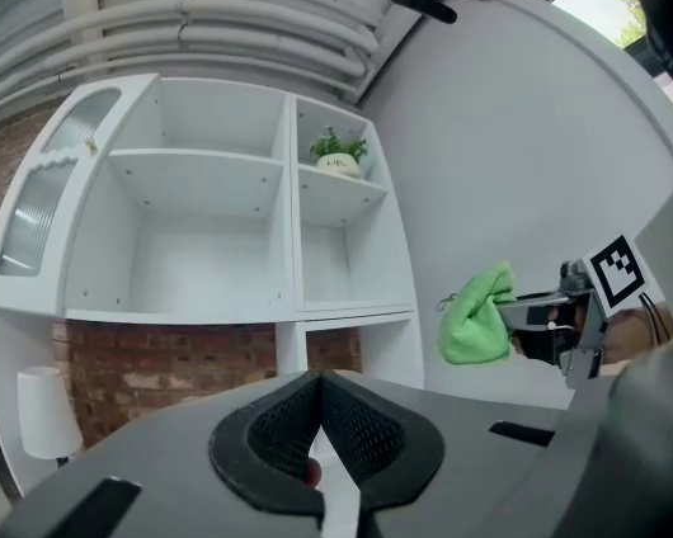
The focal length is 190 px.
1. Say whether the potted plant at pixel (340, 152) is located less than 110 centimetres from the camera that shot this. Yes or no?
Yes
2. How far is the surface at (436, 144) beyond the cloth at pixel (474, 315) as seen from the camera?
Approx. 54.1 centimetres
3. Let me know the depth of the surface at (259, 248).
Approx. 54.7 centimetres
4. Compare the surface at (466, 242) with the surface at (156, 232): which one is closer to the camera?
The surface at (156, 232)
